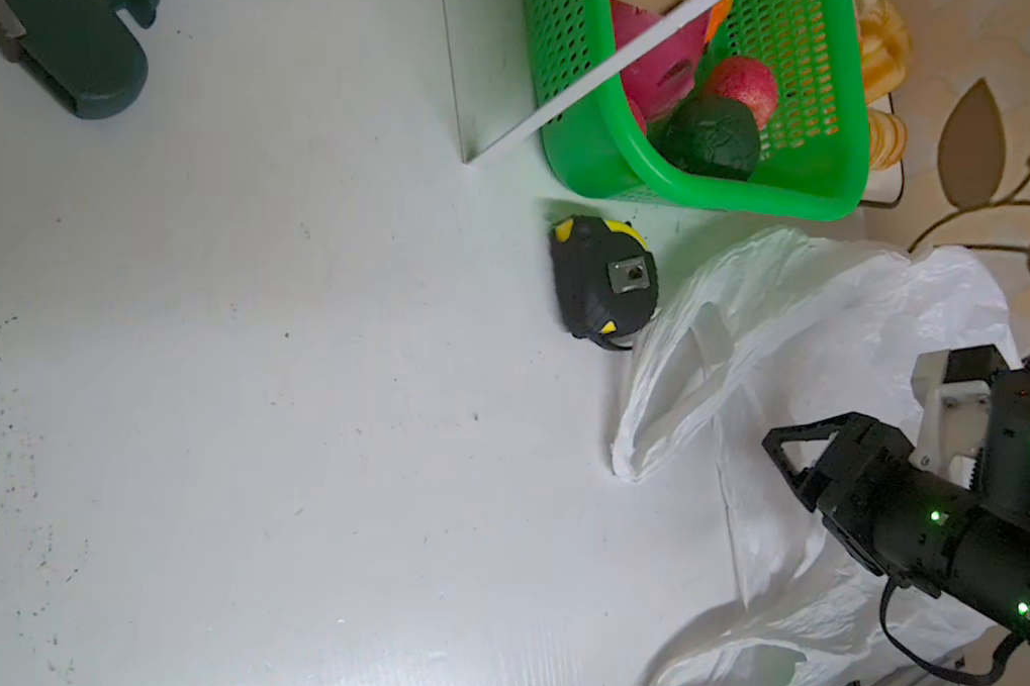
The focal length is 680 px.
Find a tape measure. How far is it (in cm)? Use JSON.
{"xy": [605, 269], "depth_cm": 42.1}
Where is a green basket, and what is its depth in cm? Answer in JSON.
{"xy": [794, 24], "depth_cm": 51.0}
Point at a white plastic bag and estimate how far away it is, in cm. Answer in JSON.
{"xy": [754, 327], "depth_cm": 47.3}
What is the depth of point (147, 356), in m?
0.300
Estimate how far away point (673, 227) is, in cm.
51.0
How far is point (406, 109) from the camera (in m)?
0.387
